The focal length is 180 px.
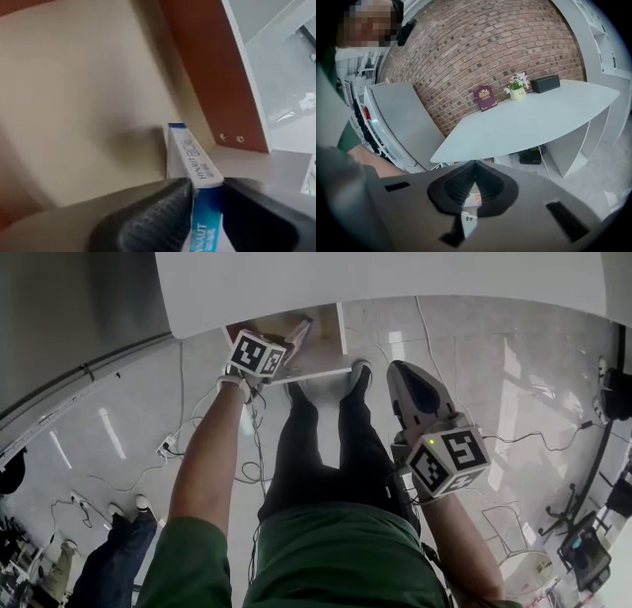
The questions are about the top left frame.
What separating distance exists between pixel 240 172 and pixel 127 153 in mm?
135

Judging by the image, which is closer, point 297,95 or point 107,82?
point 107,82

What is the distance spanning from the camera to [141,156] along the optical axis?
0.694ft

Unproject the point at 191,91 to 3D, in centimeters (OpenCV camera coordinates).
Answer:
(4.5, -4.7, 23.8)

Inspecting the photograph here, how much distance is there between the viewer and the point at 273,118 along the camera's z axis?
39.76 inches

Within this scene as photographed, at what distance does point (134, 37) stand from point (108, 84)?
6.2 centimetres

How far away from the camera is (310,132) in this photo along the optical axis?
46.19 inches

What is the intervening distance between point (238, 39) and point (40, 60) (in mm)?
193

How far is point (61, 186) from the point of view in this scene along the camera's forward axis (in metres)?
0.173

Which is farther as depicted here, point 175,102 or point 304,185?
point 175,102

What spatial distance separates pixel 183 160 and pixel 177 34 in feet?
0.530

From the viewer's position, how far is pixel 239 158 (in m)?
0.224

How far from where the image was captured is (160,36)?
206mm

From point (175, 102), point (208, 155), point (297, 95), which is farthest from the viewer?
point (297, 95)

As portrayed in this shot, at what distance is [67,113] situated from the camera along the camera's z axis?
0.171m

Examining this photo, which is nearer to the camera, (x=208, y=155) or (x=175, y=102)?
(x=175, y=102)

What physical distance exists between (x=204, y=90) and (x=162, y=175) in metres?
0.121

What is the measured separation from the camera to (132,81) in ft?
0.649

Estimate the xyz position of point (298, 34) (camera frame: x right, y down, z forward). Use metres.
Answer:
(1.550, -0.984, 1.393)

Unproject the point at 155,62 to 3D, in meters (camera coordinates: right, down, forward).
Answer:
(-0.005, -0.077, 0.208)

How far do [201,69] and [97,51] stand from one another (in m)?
0.122

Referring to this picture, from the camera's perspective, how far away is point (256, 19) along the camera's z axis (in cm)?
51.1

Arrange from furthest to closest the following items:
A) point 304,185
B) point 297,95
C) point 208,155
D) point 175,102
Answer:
point 297,95
point 208,155
point 175,102
point 304,185
